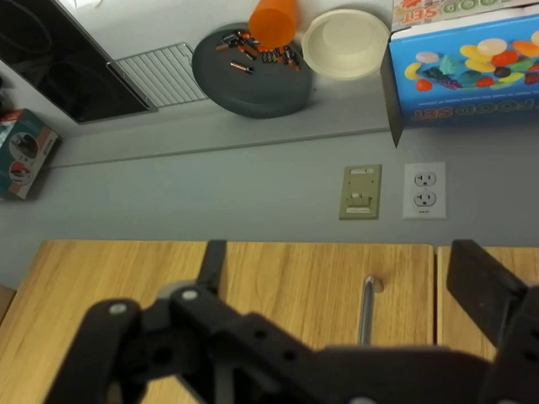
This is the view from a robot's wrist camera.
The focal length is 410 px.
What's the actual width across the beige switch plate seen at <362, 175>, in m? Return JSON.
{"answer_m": 0.069}
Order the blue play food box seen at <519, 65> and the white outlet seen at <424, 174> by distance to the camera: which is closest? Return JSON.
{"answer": "blue play food box"}
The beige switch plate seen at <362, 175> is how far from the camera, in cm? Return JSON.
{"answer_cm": 77.6}
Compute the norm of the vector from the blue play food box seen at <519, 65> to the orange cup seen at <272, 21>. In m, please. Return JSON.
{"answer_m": 0.361}
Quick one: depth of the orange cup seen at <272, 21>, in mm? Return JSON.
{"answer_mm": 669}
